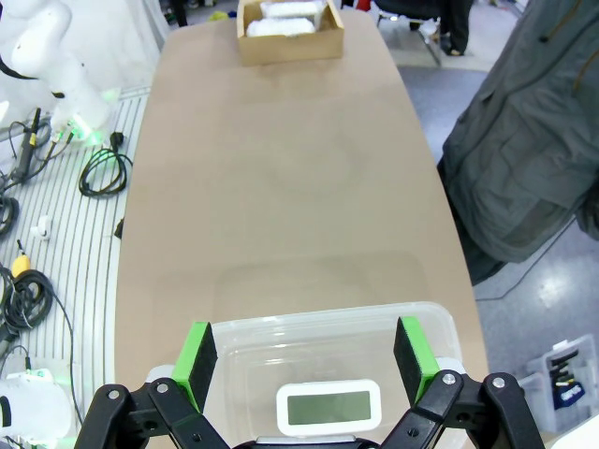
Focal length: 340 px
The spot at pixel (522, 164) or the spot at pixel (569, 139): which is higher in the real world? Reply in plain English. The spot at pixel (569, 139) is higher.
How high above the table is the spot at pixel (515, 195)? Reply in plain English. It's 40 mm up.
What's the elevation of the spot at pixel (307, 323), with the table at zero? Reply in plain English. It's 89 mm up.
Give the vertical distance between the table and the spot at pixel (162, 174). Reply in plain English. Its height is 0 mm.
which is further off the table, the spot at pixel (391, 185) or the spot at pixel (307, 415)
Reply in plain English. It's the spot at pixel (307, 415).
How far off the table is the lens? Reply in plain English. It's 513 mm up.
